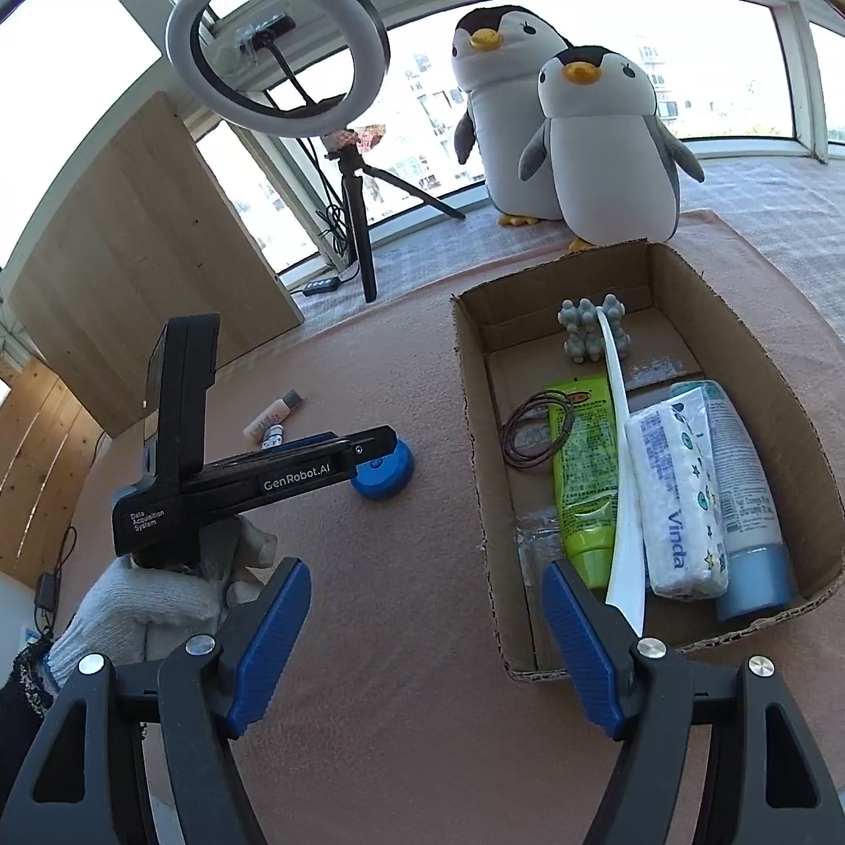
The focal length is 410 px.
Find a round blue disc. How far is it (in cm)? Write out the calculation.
Pixel: (380, 477)
Endpoints: (359, 492), (412, 456)
Span in pixels = sqrt((412 - 359)^2 + (492 - 456)^2) = 64 px
Actual span: about 4.7 cm
Distance = focal length * actual span / span in pixels = 410 * 4.7 / 64 = 30.1 cm
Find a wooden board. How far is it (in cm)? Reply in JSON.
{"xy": [145, 242], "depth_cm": 41.3}
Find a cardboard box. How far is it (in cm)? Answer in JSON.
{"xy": [684, 332], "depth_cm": 24.3}
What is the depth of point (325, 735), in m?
0.212
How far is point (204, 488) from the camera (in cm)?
16.2
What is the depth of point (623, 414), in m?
0.177
